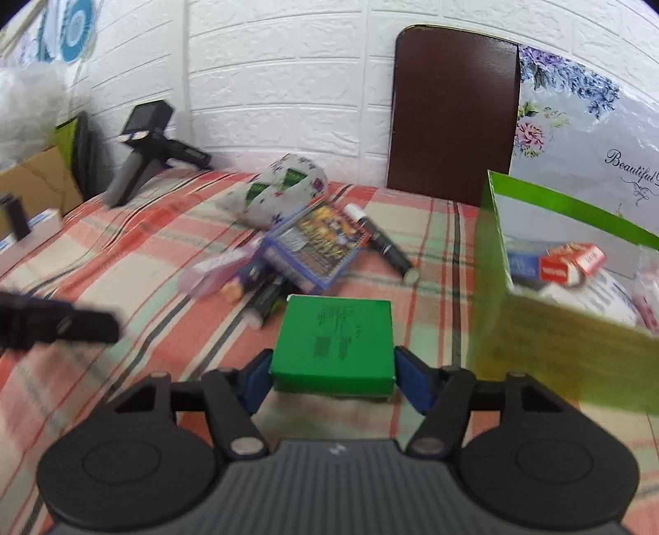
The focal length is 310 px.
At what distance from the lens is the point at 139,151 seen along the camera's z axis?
1.183 feet

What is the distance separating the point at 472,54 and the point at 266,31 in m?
0.296

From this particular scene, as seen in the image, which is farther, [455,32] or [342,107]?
[342,107]

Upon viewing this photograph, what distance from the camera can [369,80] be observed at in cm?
35.1

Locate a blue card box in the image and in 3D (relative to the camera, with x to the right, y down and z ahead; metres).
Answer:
(319,243), at (-0.013, -0.029, 0.215)

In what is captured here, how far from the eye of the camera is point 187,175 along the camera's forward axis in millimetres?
441

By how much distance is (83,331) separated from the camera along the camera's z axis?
0.093 metres

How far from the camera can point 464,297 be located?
0.214 metres

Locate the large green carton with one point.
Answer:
(548, 284)

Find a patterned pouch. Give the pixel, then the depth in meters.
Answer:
[284,194], 0.279 meters

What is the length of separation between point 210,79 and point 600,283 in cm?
58.5

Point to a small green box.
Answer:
(335, 343)

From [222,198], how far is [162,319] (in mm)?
140

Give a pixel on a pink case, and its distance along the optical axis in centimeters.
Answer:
(214, 274), 21.0 centimeters

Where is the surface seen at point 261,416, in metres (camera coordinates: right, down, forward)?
(-0.038, 0.065, 0.137)

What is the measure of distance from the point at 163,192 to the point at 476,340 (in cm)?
43.3

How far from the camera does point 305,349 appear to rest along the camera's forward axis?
129 mm

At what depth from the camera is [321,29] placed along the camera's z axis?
12.55 inches

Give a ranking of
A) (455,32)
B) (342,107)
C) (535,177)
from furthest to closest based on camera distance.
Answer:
1. (342,107)
2. (535,177)
3. (455,32)

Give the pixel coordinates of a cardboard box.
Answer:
[37, 181]

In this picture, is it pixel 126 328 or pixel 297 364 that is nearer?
pixel 297 364

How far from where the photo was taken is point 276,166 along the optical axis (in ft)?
1.020

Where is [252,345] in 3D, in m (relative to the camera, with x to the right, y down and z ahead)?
(-0.051, 0.037, 0.176)
